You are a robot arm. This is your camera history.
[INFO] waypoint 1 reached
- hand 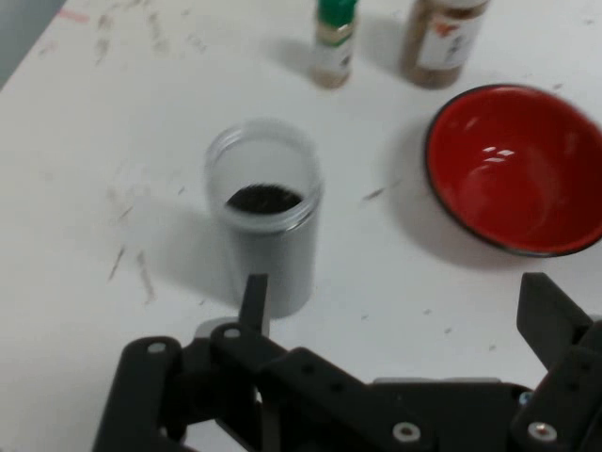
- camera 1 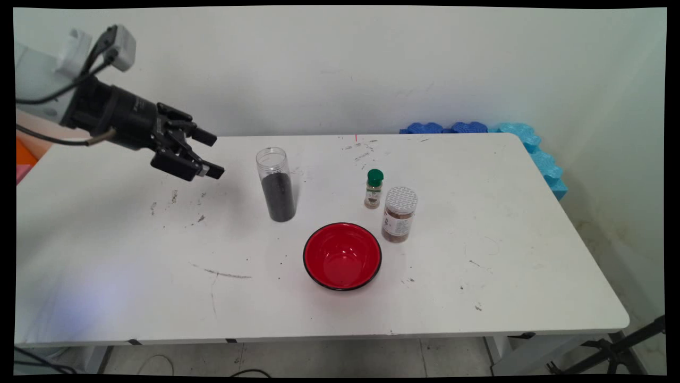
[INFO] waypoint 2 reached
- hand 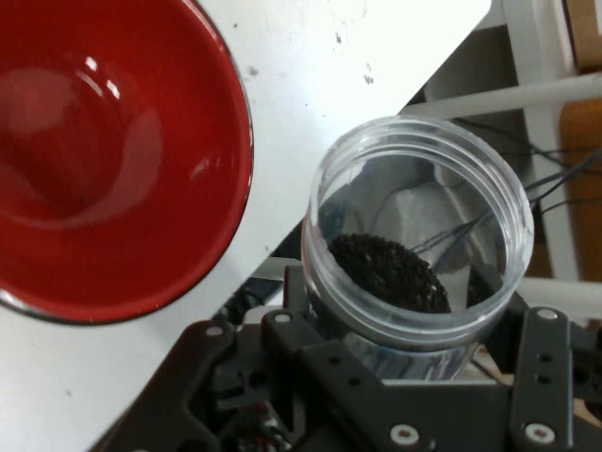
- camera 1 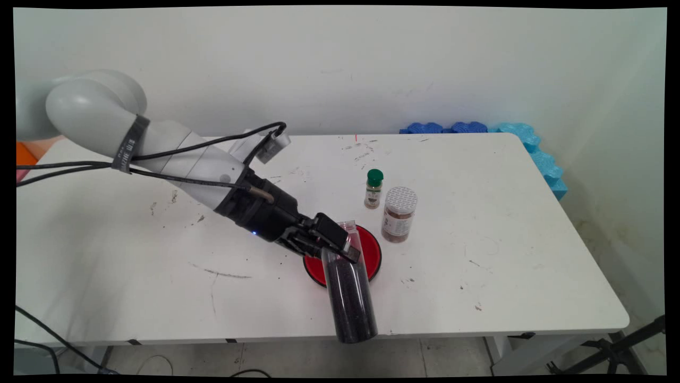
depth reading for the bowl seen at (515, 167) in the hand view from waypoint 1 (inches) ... 19.6
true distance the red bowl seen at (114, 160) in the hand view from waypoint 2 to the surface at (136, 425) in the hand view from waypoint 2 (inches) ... 8.0
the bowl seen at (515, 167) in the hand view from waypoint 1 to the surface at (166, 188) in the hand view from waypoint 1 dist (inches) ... 11.8
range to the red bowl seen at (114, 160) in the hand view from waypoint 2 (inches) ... 11.3
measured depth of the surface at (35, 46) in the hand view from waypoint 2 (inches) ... 9.8
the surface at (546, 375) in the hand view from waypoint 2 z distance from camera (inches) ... 4.6
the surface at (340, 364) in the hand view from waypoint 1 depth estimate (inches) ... 16.7
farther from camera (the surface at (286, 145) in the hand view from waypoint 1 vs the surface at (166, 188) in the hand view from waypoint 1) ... surface at (166, 188) in the hand view from waypoint 1
